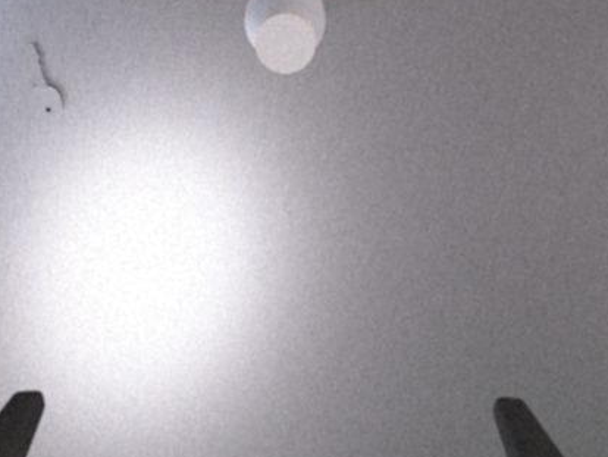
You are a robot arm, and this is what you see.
In this image, is the key at (43,88) over 0.9 m away from the camera? (yes/no)

no

Give me the range from the camera to the spot at (94,256). Answer in m. Round it.

around 0.55 m

between the bottle at (284,11) and the spot at (589,294) which is further from camera

the spot at (589,294)

What's the camera's distance to the spot at (580,119)? Answer in m. Round it.

around 0.49 m

